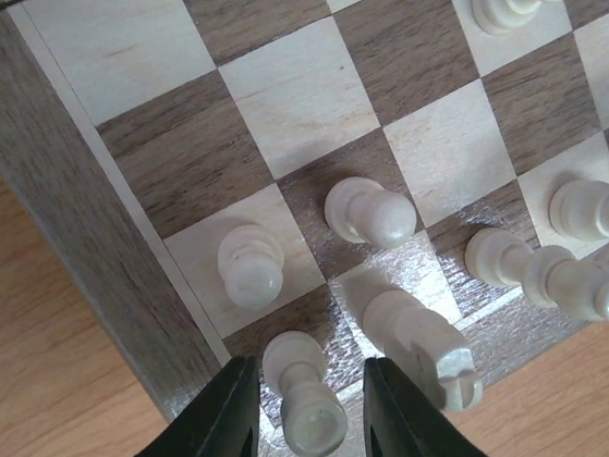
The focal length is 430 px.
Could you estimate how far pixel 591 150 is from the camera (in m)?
0.122

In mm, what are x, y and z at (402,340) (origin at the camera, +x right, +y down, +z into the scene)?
(22, 25, 94)

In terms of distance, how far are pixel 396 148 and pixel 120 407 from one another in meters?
0.113

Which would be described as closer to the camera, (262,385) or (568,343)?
(262,385)

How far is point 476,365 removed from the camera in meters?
0.126

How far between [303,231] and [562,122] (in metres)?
0.080

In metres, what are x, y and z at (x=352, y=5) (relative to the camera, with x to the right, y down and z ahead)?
(0.012, -0.054, 0.103)

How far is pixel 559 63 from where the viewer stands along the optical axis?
11.6 centimetres

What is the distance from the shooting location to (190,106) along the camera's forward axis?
99 millimetres

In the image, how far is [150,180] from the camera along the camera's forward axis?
0.328 ft

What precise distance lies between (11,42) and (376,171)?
0.087m

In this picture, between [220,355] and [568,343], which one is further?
[568,343]

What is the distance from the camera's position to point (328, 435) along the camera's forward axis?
0.084 meters

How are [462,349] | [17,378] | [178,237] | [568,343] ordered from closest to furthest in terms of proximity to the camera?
[462,349]
[178,237]
[17,378]
[568,343]

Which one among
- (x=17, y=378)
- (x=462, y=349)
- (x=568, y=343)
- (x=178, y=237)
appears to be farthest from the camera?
(x=568, y=343)

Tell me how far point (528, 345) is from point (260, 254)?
9.4cm

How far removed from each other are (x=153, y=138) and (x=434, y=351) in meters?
0.077

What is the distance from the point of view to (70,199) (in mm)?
97

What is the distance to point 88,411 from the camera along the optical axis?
0.130 m

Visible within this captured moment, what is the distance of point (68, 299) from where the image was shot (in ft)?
0.408

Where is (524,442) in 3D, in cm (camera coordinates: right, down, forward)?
(8.6, 8.4, 16.4)
